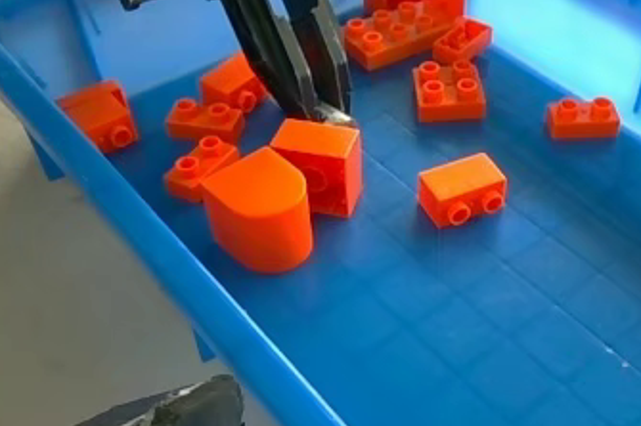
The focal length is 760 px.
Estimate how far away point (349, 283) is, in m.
0.280
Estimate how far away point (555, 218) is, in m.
0.304
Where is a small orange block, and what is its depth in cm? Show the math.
Pixel: (464, 188)
Edges: (422, 205), (505, 176)
Size in the image = sqrt((505 - 422)^2 + (205 - 176)^2) = 88 px
True size ≈ 3.4 cm
Distance = focal length * true size / size in the image = 760 * 3.4 / 88 = 29.4 cm
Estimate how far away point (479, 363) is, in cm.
26.0
